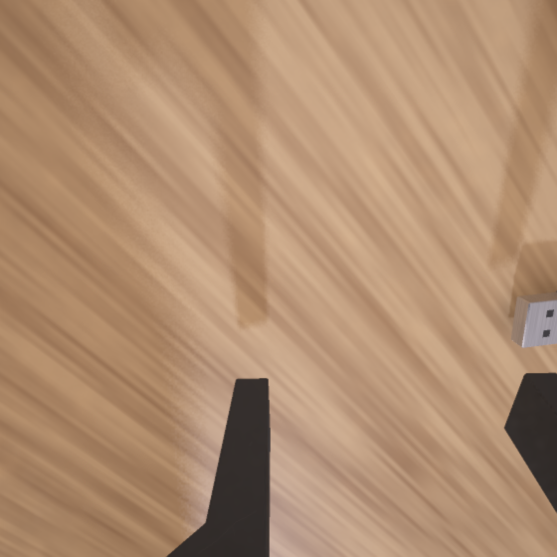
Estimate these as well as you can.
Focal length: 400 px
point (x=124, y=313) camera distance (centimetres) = 9.0
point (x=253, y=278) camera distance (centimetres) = 9.1
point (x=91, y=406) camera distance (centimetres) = 9.6
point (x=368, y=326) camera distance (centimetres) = 9.8
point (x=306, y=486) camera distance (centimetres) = 11.3
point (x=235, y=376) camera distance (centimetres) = 9.8
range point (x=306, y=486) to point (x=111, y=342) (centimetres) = 6.7
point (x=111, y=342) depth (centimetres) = 9.2
